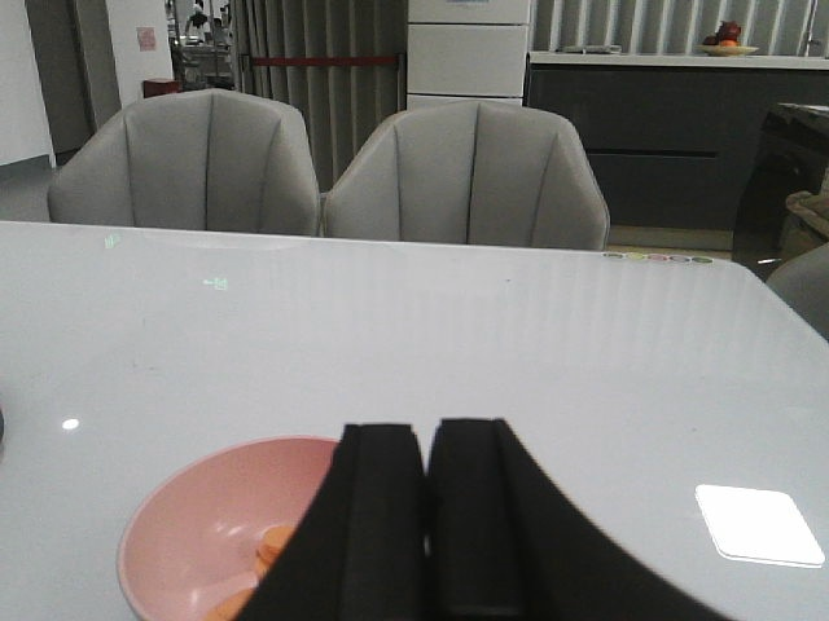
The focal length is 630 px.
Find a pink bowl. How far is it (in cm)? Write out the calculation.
Pixel: (191, 537)
Edges: (194, 463), (254, 557)
Apparent size = √((254 − 194)² + (557 − 463)²) = 112 px
Actual size ≈ 6.5 cm
Depth = focal length × actual size / apparent size = 630 × 6.5 / 112 = 36.6 cm
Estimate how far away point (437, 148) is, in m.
1.16
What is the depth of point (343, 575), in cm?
7.4
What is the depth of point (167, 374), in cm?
56.2
